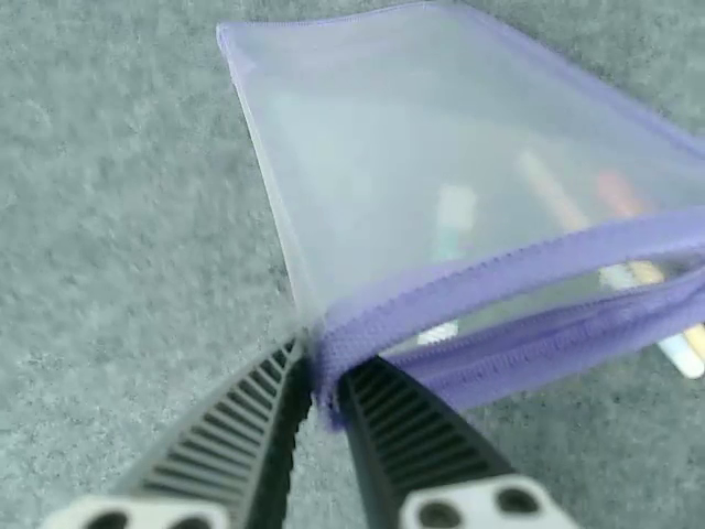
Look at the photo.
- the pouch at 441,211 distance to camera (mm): 252
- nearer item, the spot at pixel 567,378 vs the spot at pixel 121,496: spot at pixel 121,496
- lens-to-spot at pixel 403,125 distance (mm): 255
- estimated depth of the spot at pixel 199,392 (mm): 272
